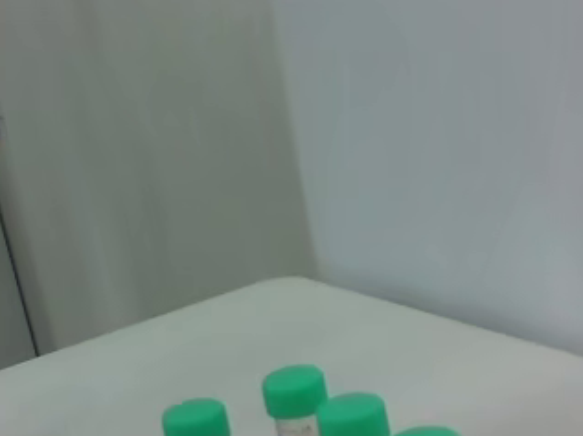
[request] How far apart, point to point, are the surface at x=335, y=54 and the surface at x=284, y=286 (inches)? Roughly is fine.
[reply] 8in
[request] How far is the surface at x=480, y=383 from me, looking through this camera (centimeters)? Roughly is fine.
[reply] 66cm
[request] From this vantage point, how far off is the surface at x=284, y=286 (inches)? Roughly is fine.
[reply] 36in
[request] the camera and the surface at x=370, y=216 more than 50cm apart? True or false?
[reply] true
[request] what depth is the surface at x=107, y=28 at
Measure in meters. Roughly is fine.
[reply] 1.51m
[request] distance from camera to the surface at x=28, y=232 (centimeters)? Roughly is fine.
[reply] 210cm
